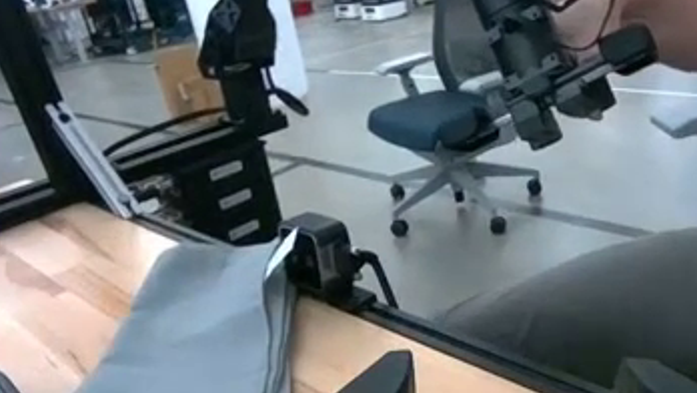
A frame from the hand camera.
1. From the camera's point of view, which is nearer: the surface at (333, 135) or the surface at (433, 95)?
surface at (433, 95)
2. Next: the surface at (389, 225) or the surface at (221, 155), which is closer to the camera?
surface at (221, 155)
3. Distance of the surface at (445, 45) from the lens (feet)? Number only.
8.3
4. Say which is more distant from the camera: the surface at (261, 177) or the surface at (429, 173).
surface at (429, 173)
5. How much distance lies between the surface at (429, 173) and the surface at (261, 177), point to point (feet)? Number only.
6.2
